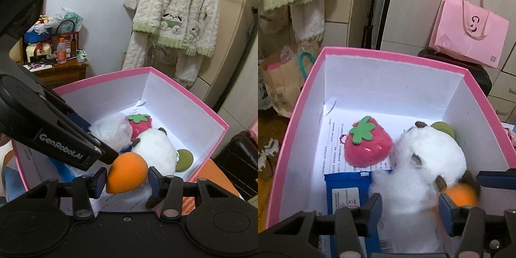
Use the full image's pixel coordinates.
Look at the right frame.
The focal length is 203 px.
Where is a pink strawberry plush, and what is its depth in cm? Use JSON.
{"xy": [368, 143], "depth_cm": 23.2}
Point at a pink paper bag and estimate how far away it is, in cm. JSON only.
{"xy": [471, 37], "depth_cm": 74.0}
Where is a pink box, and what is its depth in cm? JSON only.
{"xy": [395, 56], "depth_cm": 24.2}
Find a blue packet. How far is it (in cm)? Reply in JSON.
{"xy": [346, 192], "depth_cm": 21.2}
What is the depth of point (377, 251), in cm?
17.5
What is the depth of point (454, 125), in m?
0.30
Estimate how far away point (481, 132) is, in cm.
23.5
